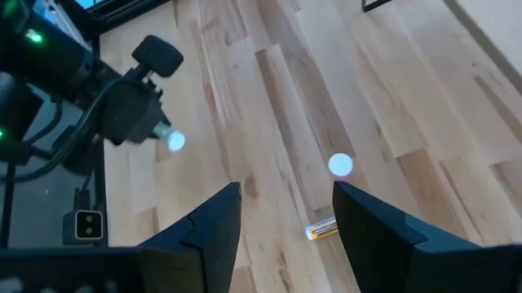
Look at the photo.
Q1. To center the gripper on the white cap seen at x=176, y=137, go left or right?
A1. left

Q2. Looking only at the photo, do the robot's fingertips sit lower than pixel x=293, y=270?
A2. no

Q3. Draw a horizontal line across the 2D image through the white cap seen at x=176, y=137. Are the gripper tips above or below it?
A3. below

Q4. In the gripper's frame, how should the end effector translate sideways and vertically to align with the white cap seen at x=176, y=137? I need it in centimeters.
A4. left 14.0 and down 6.6

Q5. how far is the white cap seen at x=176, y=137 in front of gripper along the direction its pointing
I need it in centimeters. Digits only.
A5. 26.4

